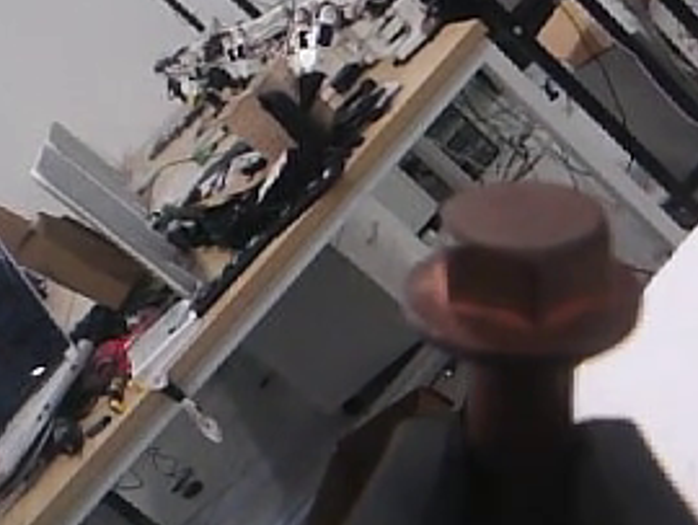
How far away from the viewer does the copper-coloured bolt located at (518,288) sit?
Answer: 0.09 m
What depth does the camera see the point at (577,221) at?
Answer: 0.09 m
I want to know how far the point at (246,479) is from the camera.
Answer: 3.76 m
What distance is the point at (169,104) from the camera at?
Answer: 5.06 m
